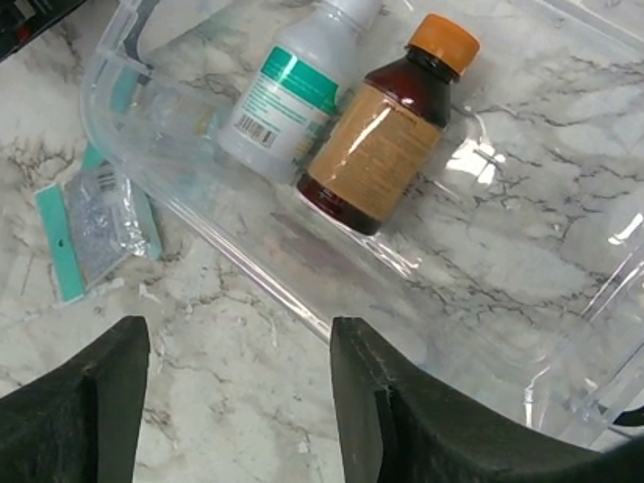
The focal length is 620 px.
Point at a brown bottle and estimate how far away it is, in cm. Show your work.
Pixel: (383, 138)
Endpoints: (333, 216), (456, 25)
Span in the image = sqrt((456 - 333)^2 + (216 - 25)^2) = 227 px
True span ≈ 9.7 cm
Depth = focal length * true span / span in the image = 620 * 9.7 / 227 = 26.5 cm
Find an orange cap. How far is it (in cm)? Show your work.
Pixel: (440, 36)
Endpoints: (420, 26), (473, 58)
Span in the image = sqrt((473 - 420)^2 + (58 - 26)^2) = 62 px
True span ≈ 2.7 cm
Depth = focal length * true span / span in the image = 620 * 2.7 / 62 = 27.0 cm
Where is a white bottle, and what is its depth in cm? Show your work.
Pixel: (280, 119)
Endpoints: (270, 53), (339, 95)
Span in the image = sqrt((339 - 270)^2 + (95 - 53)^2) = 81 px
True span ≈ 3.8 cm
Depth = focal length * true span / span in the image = 620 * 3.8 / 81 = 29.1 cm
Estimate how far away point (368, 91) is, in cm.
27.3
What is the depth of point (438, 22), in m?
0.266
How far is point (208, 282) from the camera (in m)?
0.358
